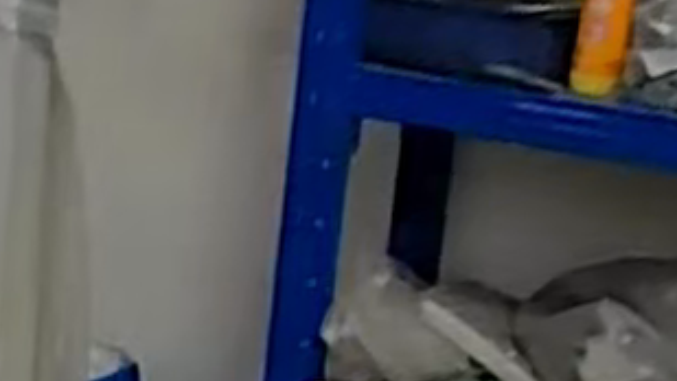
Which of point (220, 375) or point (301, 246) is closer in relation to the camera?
point (301, 246)

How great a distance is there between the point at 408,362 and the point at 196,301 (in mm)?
609

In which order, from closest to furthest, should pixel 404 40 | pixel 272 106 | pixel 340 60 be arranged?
pixel 340 60
pixel 404 40
pixel 272 106

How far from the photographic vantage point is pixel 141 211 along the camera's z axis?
2447mm

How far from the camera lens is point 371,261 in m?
1.897

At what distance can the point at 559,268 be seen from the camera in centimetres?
208.0

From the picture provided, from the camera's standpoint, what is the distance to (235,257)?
2363 mm

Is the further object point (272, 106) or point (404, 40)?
point (272, 106)

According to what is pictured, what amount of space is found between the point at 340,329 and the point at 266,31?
581 millimetres

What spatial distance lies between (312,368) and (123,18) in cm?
74.3

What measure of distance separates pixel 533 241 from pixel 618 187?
0.153 metres

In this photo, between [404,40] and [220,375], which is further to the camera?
[220,375]

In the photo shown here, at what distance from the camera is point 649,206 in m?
1.982

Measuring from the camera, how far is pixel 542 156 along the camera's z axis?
6.827 feet

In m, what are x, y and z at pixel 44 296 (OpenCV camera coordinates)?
(-0.142, 0.051, 0.757)

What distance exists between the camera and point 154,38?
7.845ft

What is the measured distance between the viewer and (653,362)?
1.788 meters

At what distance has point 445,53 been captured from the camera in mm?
2006

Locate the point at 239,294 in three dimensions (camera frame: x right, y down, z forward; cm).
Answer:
(-14.7, 15.5, 235.7)

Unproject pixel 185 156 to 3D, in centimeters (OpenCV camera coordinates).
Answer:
(-23.3, -5.2, 239.8)

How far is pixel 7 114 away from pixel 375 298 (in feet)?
3.945

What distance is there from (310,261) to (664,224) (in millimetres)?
444

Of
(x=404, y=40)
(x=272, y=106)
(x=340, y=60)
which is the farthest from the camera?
(x=272, y=106)
